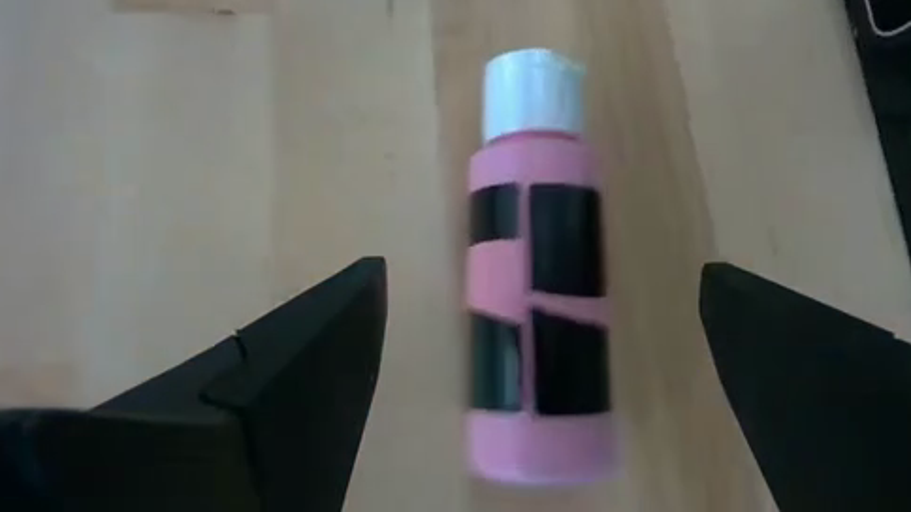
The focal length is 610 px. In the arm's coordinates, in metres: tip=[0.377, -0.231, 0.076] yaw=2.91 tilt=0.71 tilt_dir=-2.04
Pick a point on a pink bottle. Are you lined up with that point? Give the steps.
Pink bottle: at (543, 430)
Going straight down, the gripper lands at: (515, 304)
Offset right in the picture ≈ 0.006 m
Offset up in the picture ≈ -0.025 m
Picture right, in the arm's axes = (cos(yaw), sin(yaw)) = (cos(2.91), sin(2.91)) = (-0.973, 0.230)
Picture up, in the arm's axes = (-sin(yaw), cos(yaw)) = (-0.230, -0.973)
Move = offset right × picture right + offset up × picture up = 0.006 × (-0.973, 0.230) + (-0.025) × (-0.230, -0.973) = (0.000, 0.026) m
Goal = tip + move = (0.377, -0.231) + (0.000, 0.026) = (0.377, -0.205) m
Length of the move = √(0.000² + 0.026²) = 0.026 m
Lined up (within 0.02 m)? 0.026 ≥ 0.02, so no
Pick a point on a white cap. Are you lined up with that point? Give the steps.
White cap: at (533, 78)
Going straight down, the gripper lands at: (515, 304)
Offset right in the picture ≈ 0.005 m
Offset up in the picture ≈ 0.056 m
Picture right, in the arm's axes = (cos(yaw), sin(yaw)) = (cos(2.91), sin(2.91)) = (-0.973, 0.230)
Picture up, in the arm's axes = (-sin(yaw), cos(yaw)) = (-0.230, -0.973)
Move = offset right × picture right + offset up × picture up = 0.005 × (-0.973, 0.230) + 0.056 × (-0.230, -0.973) = (-0.018, -0.053) m
Goal = tip + move = (0.377, -0.231) + (-0.018, -0.053) = (0.359, -0.284) m
Length of the move = √((-0.018)² + (-0.053)²) = 0.056 m
Lined up (within 0.02 m)? 0.056 ≥ 0.02, so no
